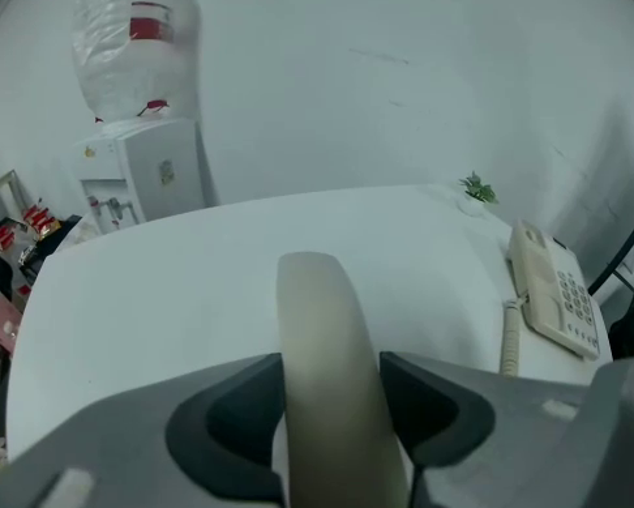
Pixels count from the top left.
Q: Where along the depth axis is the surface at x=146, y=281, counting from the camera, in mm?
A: Its depth is about 145 millimeters.
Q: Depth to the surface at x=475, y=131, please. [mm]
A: Around 428 millimeters.
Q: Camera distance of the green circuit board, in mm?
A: I don't see a green circuit board.
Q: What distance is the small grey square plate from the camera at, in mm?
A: This photo doesn't show any small grey square plate.
